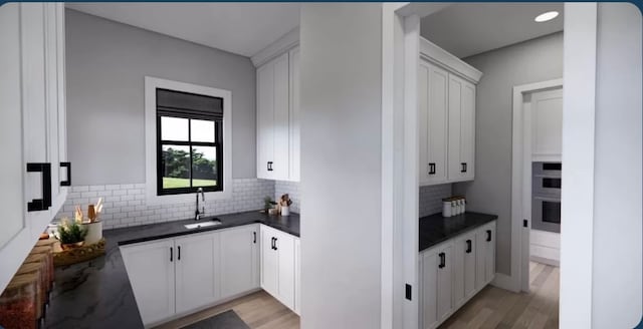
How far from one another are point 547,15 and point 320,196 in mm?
2666

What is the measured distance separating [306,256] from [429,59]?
2048 millimetres

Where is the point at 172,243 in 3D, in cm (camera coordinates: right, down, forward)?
(-147, 77, 256)

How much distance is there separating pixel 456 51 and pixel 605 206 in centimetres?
304

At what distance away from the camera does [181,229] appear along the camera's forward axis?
2701 millimetres

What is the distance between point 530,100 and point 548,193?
1536 millimetres

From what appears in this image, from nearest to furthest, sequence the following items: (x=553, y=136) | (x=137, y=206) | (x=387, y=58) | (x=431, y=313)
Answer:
(x=387, y=58), (x=431, y=313), (x=137, y=206), (x=553, y=136)

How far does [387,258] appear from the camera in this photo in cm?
130

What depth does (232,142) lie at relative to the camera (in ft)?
11.3

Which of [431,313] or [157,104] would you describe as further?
[157,104]

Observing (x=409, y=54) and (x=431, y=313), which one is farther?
(x=431, y=313)

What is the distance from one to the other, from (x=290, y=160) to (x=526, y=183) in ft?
9.14

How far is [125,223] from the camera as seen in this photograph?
108 inches

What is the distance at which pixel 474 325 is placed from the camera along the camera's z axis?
8.21 feet

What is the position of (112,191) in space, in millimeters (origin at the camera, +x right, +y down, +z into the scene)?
(-2135, 271, 2658)

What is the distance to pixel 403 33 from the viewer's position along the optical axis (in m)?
1.31

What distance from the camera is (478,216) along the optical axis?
10.6 ft

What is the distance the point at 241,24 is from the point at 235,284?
9.27 ft

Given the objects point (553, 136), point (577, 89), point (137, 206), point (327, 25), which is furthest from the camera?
point (553, 136)

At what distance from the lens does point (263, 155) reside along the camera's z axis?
3465 mm

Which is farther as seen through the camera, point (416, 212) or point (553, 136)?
point (553, 136)

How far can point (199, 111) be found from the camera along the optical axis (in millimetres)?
3178

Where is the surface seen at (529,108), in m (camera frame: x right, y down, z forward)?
(2.47, -0.66, 3.09)
